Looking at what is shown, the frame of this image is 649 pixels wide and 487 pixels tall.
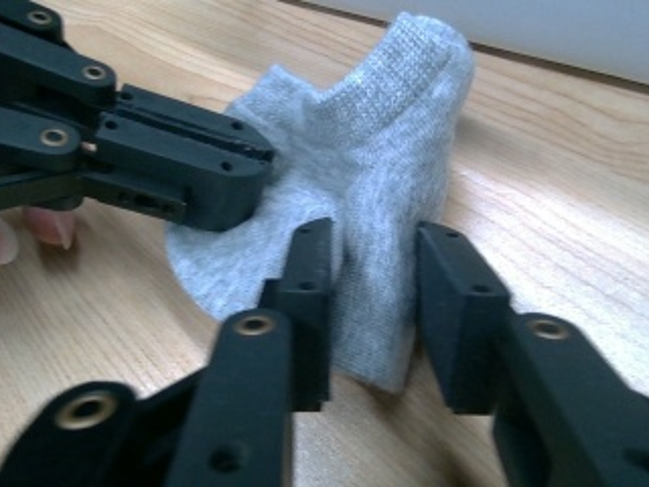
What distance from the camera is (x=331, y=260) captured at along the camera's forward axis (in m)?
0.080

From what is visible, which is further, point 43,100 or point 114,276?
point 114,276

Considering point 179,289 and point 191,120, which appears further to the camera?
point 179,289

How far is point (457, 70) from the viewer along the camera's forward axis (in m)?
0.092

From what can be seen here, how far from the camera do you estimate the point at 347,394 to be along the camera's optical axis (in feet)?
0.346

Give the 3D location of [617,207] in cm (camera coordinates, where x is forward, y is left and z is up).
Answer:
(11.1, -7.6, 0.9)

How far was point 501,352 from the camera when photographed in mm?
65

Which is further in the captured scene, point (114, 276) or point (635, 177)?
point (114, 276)

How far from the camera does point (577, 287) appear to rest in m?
0.104

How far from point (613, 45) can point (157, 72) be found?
178 mm

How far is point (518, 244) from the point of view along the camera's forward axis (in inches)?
4.48

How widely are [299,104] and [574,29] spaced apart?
0.087 m

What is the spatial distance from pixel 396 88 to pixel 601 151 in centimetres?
7.0

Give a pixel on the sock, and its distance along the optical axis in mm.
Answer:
(370, 173), 95 mm

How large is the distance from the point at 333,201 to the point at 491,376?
5.2cm

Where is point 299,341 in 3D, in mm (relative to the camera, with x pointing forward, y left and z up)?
(71, 4, -16)

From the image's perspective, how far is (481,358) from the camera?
0.069 m

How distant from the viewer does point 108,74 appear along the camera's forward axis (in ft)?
0.371
